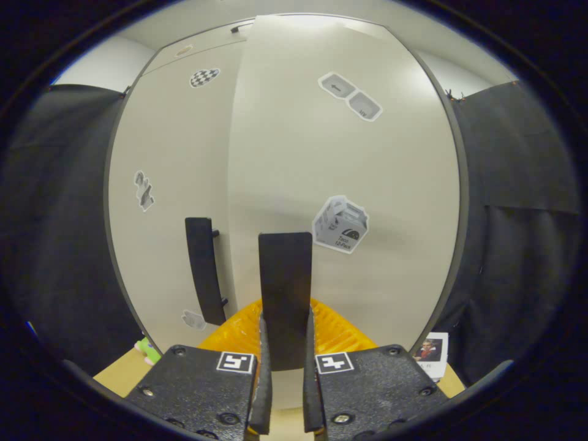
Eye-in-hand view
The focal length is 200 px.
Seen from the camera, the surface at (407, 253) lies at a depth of 17 centimetres.
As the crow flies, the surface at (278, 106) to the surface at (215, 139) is 8 centimetres.
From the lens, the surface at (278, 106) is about 16 centimetres away.
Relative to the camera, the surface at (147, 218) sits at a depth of 21 centimetres.
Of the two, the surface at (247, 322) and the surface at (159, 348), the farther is the surface at (159, 348).
